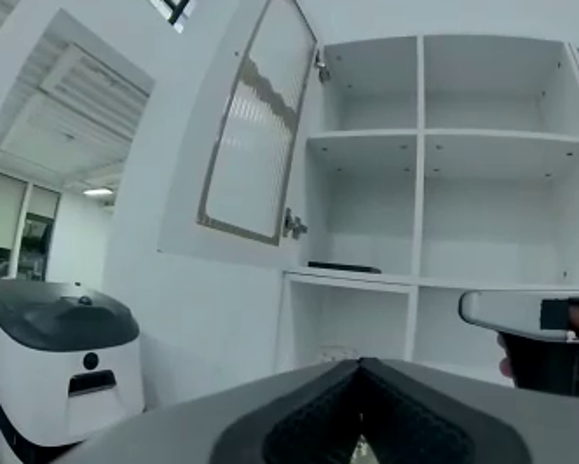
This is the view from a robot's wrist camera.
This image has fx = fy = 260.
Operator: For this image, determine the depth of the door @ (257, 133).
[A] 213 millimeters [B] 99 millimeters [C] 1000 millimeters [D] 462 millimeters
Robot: D
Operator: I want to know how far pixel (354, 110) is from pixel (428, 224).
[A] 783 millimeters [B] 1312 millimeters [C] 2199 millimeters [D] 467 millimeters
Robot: D
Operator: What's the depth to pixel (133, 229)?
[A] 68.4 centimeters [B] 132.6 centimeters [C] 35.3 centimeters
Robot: B
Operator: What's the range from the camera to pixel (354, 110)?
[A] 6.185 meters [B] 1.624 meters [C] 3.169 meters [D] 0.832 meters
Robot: D
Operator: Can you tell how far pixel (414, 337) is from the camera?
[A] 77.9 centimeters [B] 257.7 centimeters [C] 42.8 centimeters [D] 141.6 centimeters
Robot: C
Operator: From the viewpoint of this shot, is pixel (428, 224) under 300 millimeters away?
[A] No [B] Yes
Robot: A
